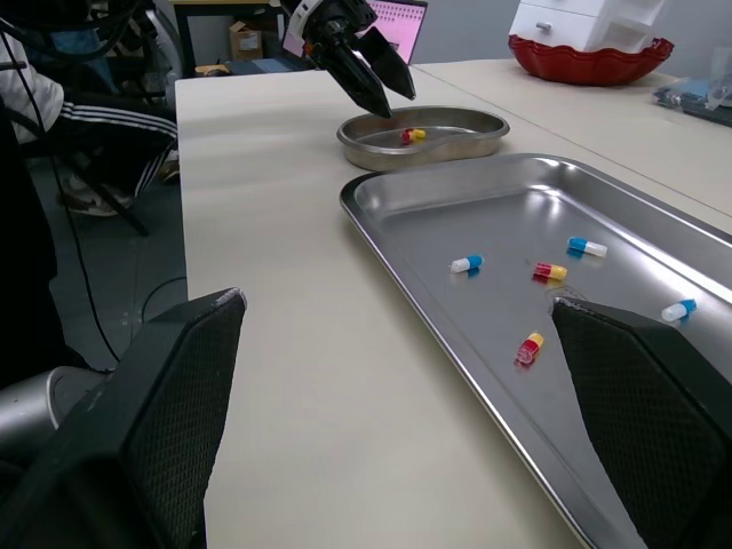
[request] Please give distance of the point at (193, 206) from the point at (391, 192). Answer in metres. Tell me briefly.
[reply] distance from the point at (193, 206) to the point at (391, 192) is roughly 0.155 metres
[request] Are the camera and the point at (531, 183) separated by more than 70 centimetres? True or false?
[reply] false
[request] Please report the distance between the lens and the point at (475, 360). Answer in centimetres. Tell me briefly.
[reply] The estimated depth of the point at (475, 360) from the camera is 18.7 centimetres.
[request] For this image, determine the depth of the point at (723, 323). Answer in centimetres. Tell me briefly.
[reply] From where the picture was taken, the point at (723, 323) is about 23.9 centimetres away.
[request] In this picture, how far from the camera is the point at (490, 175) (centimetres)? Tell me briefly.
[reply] Measured from the camera, the point at (490, 175) is 35.9 centimetres away.
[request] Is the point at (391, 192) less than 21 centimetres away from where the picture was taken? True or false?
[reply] false
